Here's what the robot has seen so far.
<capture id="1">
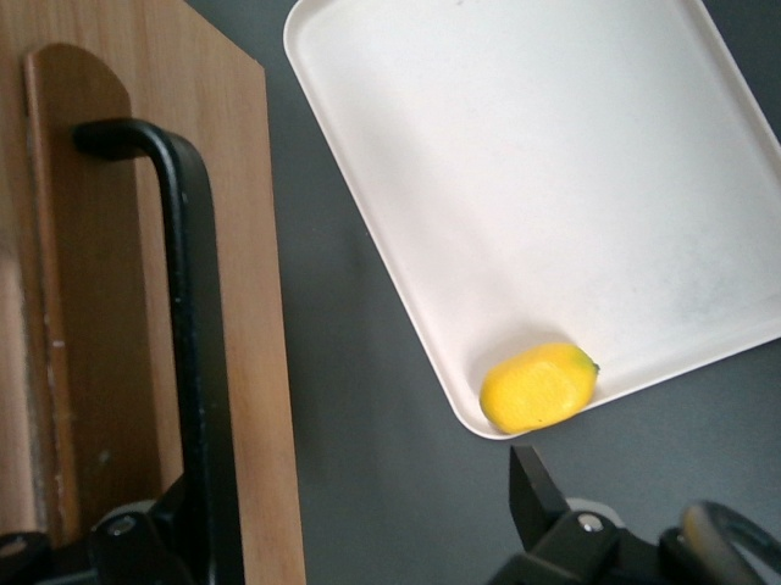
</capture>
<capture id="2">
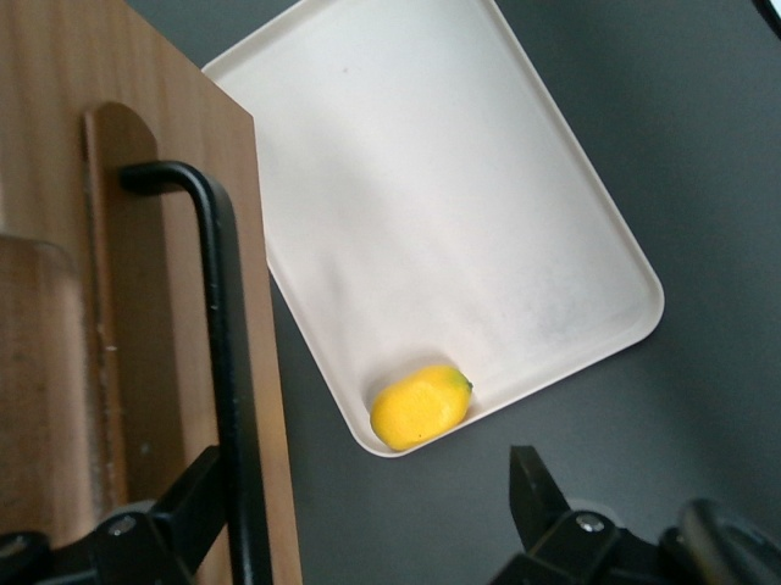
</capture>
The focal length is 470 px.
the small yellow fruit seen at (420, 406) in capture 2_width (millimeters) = 51
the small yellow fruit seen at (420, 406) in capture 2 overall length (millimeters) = 81
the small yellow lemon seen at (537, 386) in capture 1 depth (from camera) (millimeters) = 315
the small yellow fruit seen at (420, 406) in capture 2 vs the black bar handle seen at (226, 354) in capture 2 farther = small yellow fruit
